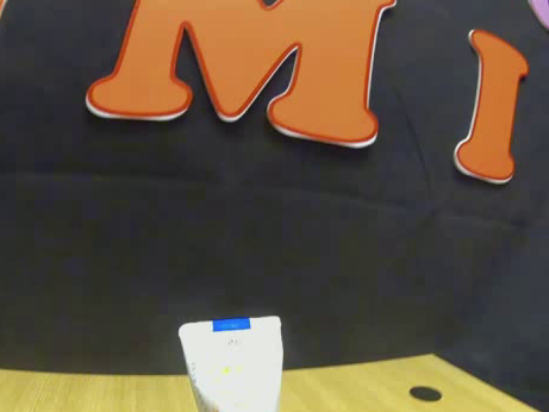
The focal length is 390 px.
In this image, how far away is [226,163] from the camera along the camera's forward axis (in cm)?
46.6

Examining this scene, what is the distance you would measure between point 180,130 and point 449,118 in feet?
1.322

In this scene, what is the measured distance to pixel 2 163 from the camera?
381 millimetres

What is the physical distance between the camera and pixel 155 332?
478 millimetres

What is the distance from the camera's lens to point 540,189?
64.1 centimetres

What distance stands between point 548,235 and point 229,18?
2.455ft

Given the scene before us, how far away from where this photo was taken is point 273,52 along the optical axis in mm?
456

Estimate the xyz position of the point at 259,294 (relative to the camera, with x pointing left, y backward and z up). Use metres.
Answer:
(0.021, -0.513, -0.138)

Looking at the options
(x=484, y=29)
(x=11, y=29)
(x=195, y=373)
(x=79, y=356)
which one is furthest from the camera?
(x=484, y=29)

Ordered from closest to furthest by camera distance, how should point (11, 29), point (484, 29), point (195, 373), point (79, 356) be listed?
point (195, 373) → point (11, 29) → point (79, 356) → point (484, 29)

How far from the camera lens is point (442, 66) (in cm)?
52.7

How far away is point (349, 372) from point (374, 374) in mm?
45

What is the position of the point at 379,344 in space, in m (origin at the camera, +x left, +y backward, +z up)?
(-0.184, -0.593, -0.260)

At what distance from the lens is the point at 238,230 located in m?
0.486

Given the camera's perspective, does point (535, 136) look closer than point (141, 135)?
No

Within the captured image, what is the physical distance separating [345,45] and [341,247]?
325 millimetres

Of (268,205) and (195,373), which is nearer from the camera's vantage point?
(195,373)

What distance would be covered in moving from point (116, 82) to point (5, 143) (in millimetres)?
158

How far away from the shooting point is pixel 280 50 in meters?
0.458

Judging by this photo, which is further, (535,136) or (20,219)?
(535,136)

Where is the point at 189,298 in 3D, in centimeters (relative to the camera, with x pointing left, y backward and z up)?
(11.3, -48.4, -13.7)

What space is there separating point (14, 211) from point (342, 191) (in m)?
0.429

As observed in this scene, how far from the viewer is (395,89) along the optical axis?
51.4cm
